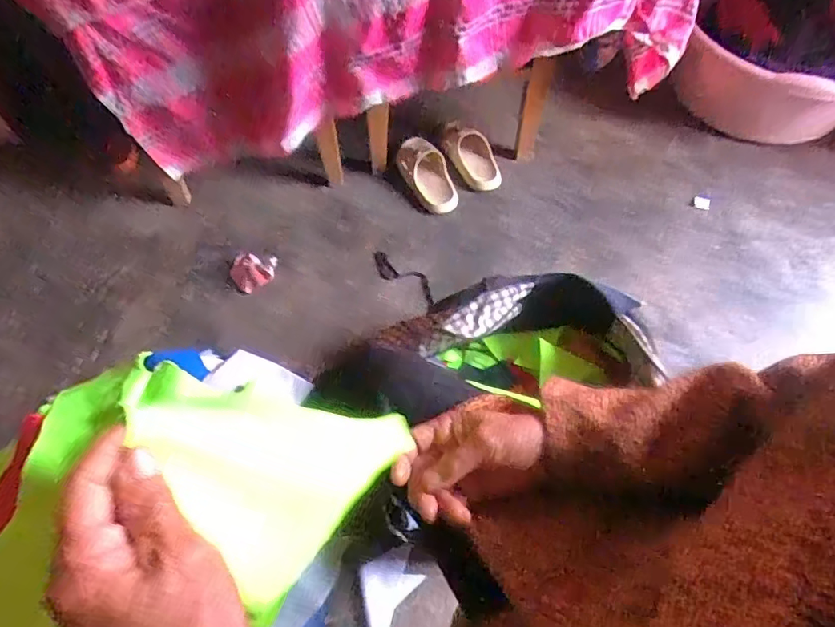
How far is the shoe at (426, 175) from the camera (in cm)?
112.8
